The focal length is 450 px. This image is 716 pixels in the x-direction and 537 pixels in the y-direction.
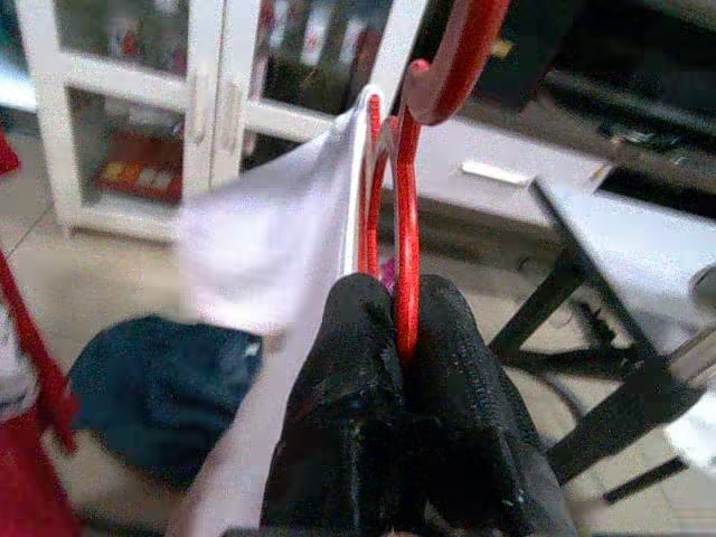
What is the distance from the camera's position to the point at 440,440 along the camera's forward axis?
60mm

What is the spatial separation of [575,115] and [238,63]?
77.4cm

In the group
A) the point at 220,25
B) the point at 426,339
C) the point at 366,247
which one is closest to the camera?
the point at 426,339

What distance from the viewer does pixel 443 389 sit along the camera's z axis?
0.207 feet

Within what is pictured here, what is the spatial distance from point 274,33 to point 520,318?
68.1cm

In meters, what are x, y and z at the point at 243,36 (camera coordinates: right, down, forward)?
(-0.213, -0.419, 0.831)

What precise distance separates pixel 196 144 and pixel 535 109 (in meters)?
0.76

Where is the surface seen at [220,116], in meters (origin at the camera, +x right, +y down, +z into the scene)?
(-0.278, -0.296, 0.910)

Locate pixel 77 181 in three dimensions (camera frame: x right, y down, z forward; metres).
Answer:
(-0.611, -0.178, 0.979)

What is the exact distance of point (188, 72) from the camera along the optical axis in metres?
0.86

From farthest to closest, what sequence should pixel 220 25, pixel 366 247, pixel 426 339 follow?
pixel 220 25, pixel 366 247, pixel 426 339

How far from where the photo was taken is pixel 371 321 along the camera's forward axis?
0.232 feet

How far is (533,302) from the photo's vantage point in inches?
24.48

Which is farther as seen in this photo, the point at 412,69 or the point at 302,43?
the point at 302,43

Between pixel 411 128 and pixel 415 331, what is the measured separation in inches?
1.35

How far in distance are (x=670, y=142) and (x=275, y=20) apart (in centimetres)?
96.4

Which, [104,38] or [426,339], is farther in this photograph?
[104,38]

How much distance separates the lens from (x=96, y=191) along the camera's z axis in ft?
3.49

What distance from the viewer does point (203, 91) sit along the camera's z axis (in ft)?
2.86

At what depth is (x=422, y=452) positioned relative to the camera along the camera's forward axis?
0.198ft

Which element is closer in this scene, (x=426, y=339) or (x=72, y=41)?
(x=426, y=339)

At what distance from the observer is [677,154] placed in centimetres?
108.2

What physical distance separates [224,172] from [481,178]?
1.882ft
